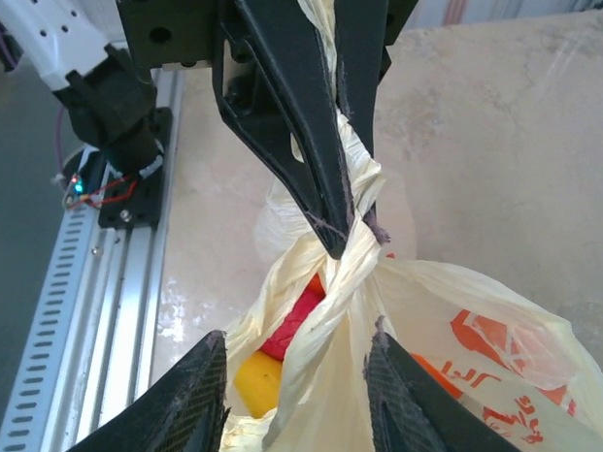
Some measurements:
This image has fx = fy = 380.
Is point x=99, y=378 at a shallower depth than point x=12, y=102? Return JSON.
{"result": true}
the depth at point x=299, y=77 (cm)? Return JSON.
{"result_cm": 10.8}
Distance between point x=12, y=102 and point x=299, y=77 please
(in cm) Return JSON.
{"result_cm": 66.8}
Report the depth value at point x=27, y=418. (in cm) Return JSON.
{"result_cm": 34.2}
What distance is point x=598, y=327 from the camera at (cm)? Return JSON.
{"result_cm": 36.1}
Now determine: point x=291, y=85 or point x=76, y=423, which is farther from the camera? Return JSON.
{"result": "point x=76, y=423"}
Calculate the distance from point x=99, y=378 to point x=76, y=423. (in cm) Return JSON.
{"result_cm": 3.9}
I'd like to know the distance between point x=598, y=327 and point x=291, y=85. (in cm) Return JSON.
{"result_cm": 40.2}
